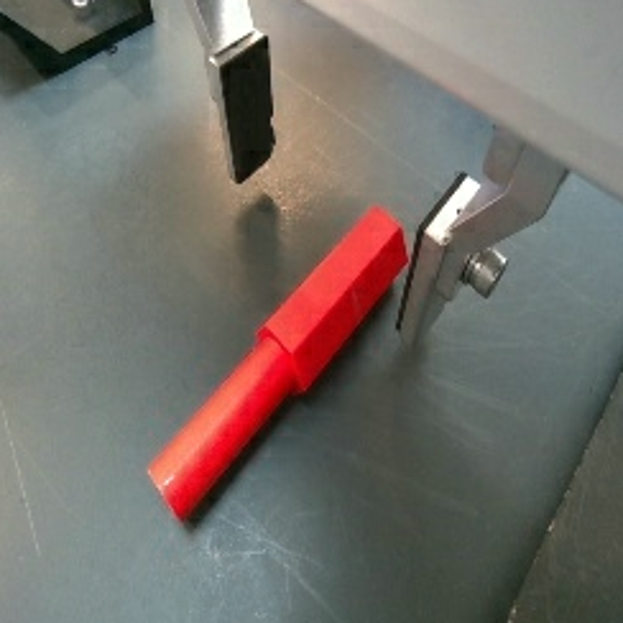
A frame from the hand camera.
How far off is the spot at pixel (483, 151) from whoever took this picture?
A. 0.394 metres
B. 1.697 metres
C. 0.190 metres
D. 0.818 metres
C
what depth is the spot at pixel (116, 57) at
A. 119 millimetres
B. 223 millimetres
B
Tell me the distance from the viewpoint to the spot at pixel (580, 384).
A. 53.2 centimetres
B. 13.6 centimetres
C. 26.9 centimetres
B
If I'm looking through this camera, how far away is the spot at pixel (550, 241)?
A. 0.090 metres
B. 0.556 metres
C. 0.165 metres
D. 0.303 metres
C
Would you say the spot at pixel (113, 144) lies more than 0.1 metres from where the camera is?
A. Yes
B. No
A
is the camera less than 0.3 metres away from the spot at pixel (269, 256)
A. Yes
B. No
A
